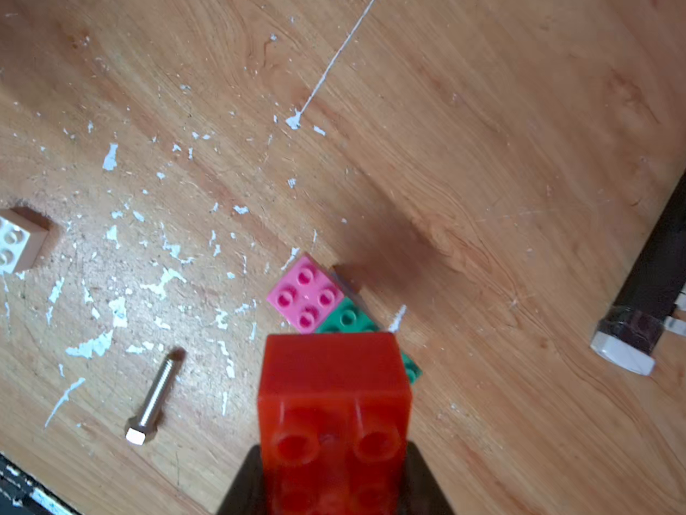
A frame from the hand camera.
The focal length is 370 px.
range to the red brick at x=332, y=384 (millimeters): 75
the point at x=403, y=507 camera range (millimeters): 82
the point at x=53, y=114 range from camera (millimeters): 262
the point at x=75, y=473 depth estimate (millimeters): 298
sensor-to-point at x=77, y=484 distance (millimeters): 300
